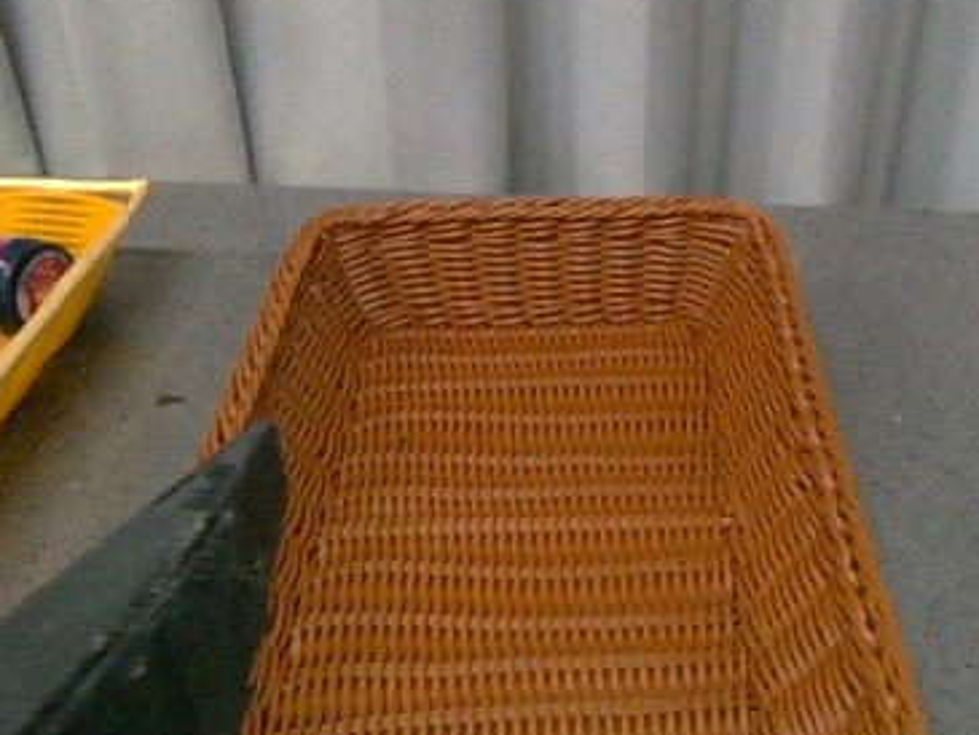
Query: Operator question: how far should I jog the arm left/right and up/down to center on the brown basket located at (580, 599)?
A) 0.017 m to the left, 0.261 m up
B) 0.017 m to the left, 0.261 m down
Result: B) 0.017 m to the left, 0.261 m down
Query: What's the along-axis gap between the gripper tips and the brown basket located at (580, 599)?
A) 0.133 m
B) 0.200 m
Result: B) 0.200 m
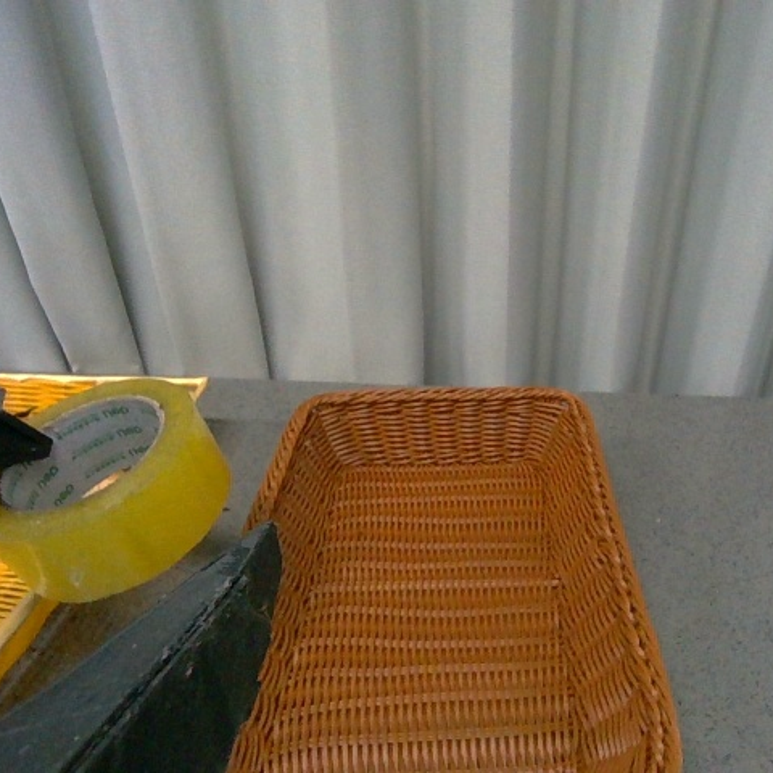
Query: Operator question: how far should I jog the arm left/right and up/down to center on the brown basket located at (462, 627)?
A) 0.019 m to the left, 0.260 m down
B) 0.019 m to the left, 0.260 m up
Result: A) 0.019 m to the left, 0.260 m down
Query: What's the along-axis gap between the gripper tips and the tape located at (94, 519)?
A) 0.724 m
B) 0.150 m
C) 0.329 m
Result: B) 0.150 m
